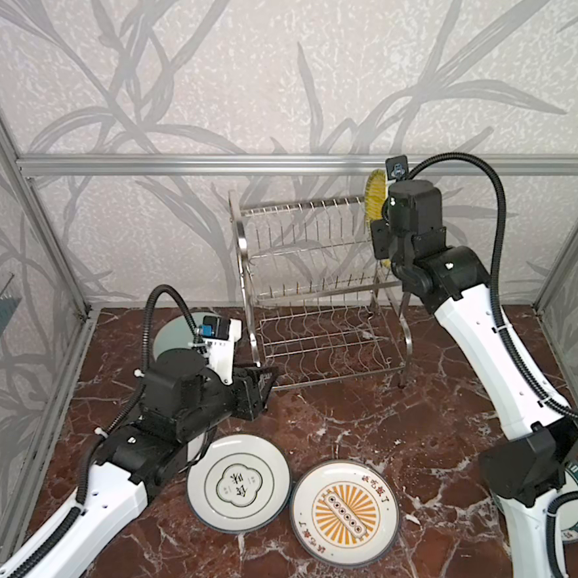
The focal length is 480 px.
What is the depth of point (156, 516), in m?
0.892
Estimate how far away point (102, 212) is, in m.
1.069
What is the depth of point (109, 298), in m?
1.271
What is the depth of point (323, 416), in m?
1.031
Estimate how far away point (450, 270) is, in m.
0.590
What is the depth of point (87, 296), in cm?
124.9
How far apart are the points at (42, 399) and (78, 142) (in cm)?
56.9
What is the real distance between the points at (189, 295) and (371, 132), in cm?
60.8
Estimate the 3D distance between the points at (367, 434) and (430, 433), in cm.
13.0
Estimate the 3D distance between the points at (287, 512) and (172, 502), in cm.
22.1
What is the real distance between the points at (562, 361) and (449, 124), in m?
0.636
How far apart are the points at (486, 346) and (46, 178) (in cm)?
92.9
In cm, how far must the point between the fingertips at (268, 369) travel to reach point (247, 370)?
8.4
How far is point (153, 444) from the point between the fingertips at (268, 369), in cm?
24.7
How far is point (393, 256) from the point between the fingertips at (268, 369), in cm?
25.6
